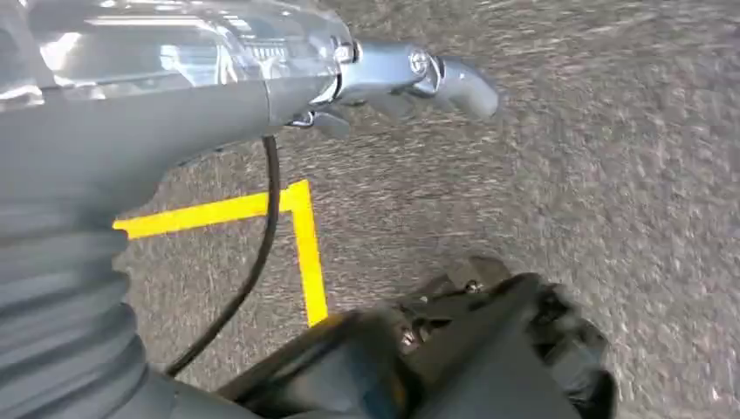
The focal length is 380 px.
### Check whether the distance from the camera to the grey carpet seen at column 611, row 175 is below 30 in.
Yes

### From where this photo was taken, how far away is point column 411, row 179?
Point column 411, row 179 sits about 17.8 in away.

### Point column 596, row 90 is less than 9 in from camera, true?
No

### Let me know the depth of point column 703, row 129.
I'd estimate 15.3 in.

### Does point column 383, row 128 sit beyond the 40 in mark from the camera?
No

### which is nearer, point column 580, row 73 or point column 175, row 288
Point column 580, row 73 is closest.

### From where this photo was taken, how far away is point column 311, row 149?
The depth is 18.9 in.

